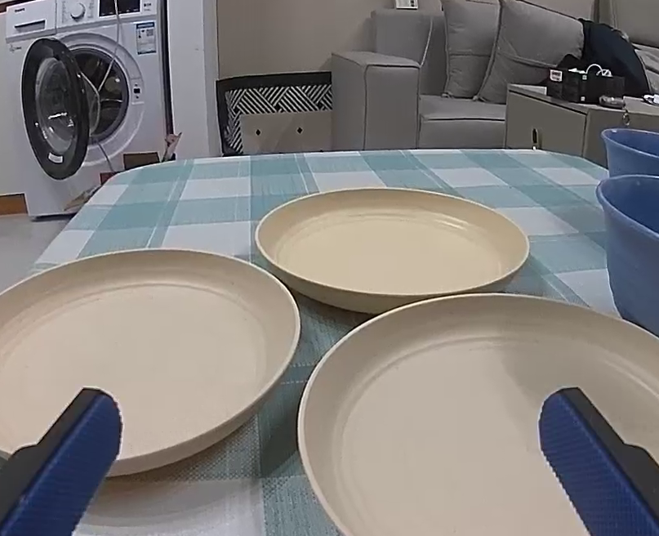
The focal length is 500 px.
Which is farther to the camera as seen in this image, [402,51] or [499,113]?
[402,51]

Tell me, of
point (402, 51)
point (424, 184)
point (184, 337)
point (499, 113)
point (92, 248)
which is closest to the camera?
point (184, 337)

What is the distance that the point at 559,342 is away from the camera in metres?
0.26

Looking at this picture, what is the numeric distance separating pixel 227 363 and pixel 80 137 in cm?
136.6

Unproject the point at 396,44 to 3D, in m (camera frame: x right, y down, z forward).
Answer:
(0.293, -0.972, 2.021)

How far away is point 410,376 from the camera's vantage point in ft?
0.79

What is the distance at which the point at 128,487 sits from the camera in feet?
0.60

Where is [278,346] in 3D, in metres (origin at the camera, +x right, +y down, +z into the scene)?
(-0.026, 0.040, 0.255)

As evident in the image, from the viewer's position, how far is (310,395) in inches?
7.87

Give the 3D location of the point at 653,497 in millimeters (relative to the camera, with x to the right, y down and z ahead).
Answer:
(55, 40, 66)

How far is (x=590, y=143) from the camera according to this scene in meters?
1.01

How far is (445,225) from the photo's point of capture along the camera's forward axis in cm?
42.0

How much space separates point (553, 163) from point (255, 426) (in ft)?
2.01

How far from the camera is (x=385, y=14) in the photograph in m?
1.98

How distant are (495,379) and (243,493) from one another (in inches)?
5.26

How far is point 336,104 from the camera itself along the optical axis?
6.774ft

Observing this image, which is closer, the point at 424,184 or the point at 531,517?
the point at 531,517

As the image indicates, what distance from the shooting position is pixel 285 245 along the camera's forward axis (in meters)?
0.39

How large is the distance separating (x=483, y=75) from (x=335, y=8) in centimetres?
73.4

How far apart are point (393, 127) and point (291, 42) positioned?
871mm

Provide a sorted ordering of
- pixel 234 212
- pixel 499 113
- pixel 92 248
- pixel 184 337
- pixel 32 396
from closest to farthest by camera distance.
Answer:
pixel 32 396, pixel 184 337, pixel 92 248, pixel 234 212, pixel 499 113

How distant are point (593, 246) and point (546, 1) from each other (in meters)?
2.31

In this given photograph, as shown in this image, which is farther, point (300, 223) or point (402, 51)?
point (402, 51)
